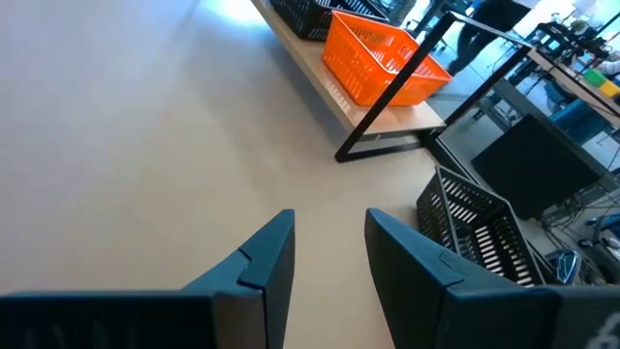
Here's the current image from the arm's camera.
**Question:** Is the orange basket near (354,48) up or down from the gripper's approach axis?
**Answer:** It's up.

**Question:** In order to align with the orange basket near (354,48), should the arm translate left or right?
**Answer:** I'd say right.

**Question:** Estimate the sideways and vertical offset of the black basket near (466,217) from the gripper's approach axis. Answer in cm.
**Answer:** You'd move 17.6 cm to the right and 12.7 cm down.

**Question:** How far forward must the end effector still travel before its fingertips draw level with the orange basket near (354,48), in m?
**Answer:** I'd say 0.272 m.

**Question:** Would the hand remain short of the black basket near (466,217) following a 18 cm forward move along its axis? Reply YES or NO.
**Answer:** YES

